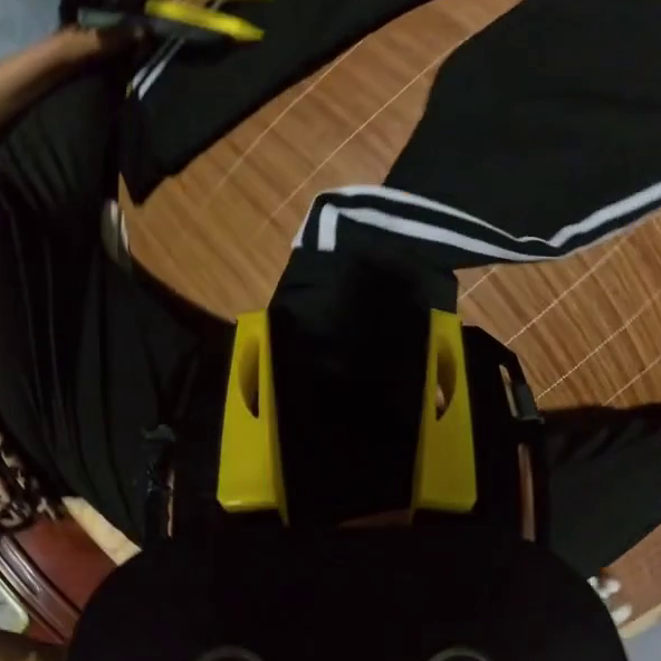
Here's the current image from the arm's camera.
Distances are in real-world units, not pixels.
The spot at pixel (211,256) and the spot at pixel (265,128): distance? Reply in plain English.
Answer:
Looks like 6.7in.
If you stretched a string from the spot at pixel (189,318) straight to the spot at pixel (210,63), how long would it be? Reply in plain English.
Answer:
It's about 13.6in.
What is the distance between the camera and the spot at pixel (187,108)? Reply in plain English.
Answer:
Close to 12.6in.
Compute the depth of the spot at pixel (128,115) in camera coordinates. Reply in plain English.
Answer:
Roughly 13.6in.
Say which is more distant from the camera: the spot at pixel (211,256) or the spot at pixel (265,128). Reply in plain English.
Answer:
That's the spot at pixel (211,256).
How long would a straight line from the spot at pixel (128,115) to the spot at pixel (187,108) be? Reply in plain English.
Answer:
Around 4.9in, point to point.
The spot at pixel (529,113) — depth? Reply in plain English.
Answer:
Approximately 8.8in.
